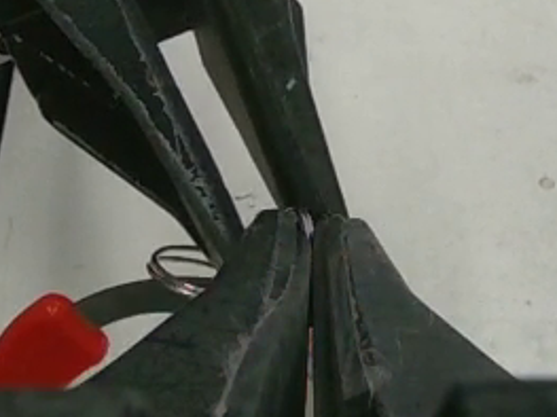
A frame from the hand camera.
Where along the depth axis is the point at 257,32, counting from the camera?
Maybe 6.3 in.
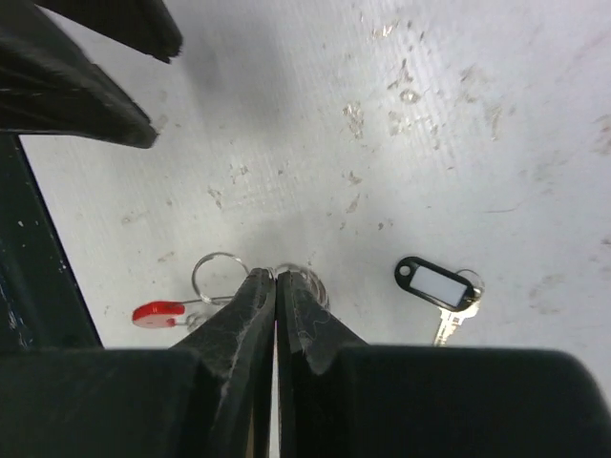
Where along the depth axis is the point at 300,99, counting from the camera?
Maybe 9.7 in.
